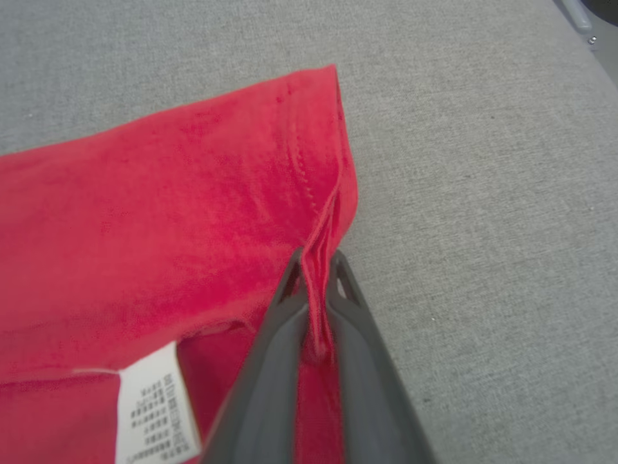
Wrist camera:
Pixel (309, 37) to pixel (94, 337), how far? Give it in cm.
approximately 18.0 cm
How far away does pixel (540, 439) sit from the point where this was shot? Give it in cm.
approximately 12.1 cm
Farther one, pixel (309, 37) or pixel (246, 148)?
pixel (309, 37)
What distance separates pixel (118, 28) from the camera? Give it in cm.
approximately 17.1 cm
